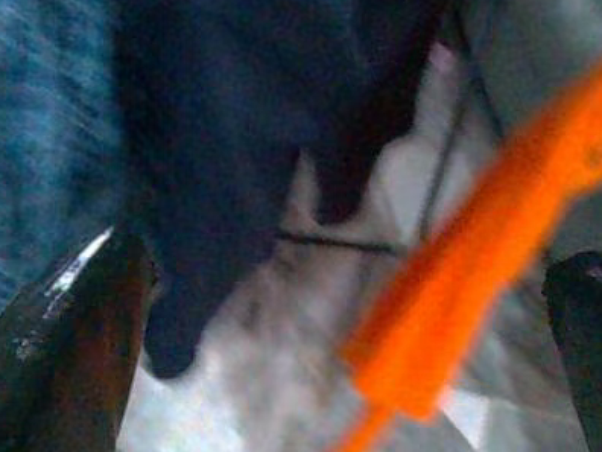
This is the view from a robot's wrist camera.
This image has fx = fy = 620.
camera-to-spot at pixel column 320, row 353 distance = 38 inches
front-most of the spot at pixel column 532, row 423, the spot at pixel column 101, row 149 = The spot at pixel column 101, row 149
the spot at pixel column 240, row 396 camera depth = 35 inches
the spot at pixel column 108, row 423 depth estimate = 3 inches
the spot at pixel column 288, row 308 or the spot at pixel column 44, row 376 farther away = The spot at pixel column 288, row 308
